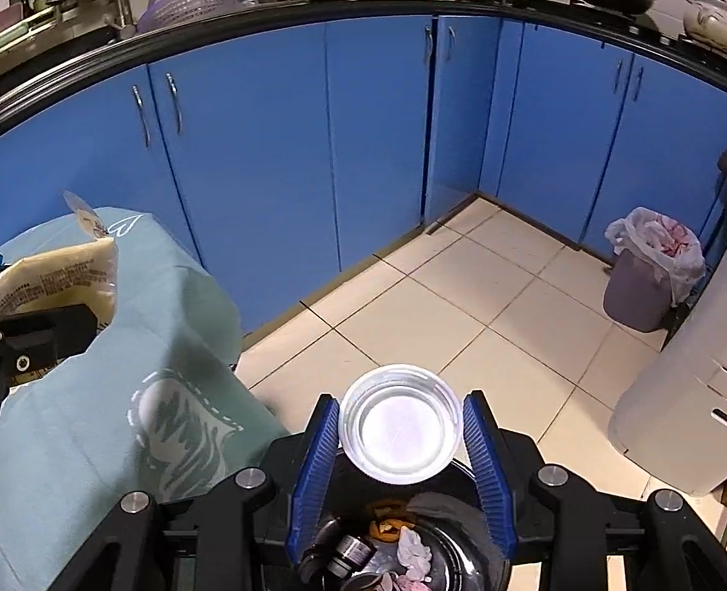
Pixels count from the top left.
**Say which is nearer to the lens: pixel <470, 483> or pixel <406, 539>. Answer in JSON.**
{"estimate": "pixel <470, 483>"}

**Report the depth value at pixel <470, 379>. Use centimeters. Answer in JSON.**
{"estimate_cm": 93.0}

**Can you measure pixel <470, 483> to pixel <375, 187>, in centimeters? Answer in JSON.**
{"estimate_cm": 87.4}

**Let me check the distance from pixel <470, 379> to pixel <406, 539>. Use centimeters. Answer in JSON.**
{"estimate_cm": 52.3}

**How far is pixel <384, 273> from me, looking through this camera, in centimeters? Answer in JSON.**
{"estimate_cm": 121.6}

